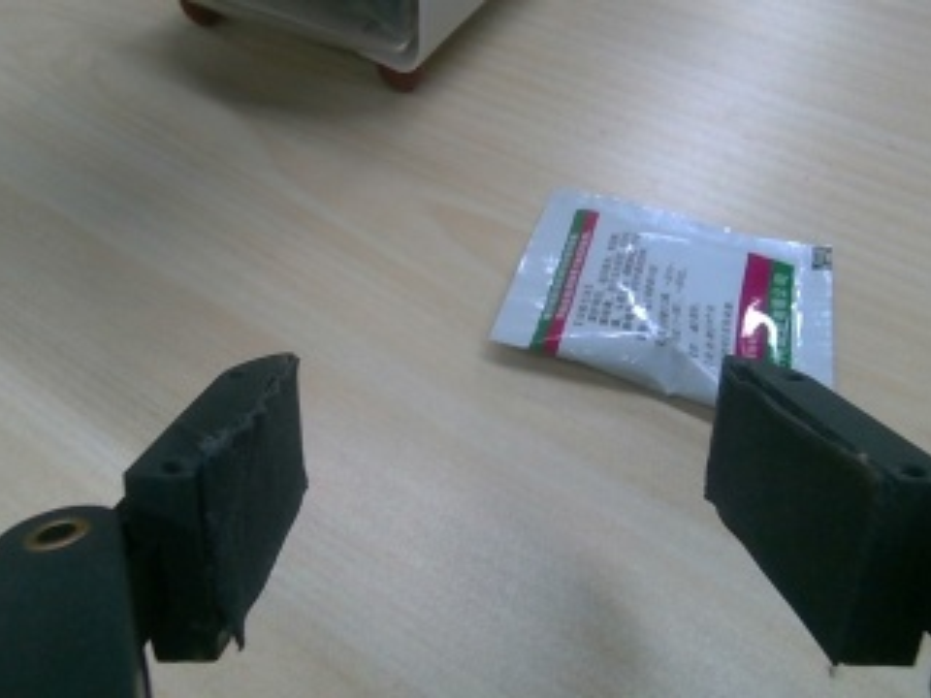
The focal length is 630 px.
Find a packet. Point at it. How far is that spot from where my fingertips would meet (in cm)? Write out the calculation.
Where the fingertips would meet: pixel (497, 385), depth ≈ 11.2 cm
Packet: pixel (650, 292), depth ≈ 16.8 cm
Ahead = object depth - fingertip depth = 16.8 - 11.2 = 5.6 cm
Right of the fingertips ≈ 4.5 cm
Down from the fingertips ≈ -2.1 cm
Total distance = √(ahead² + right² + down²) = √(5.6² + 4.5² + (-2.1)²) = 7.5 cm
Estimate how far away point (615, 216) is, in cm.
19.1
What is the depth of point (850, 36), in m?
0.26
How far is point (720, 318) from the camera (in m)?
0.17
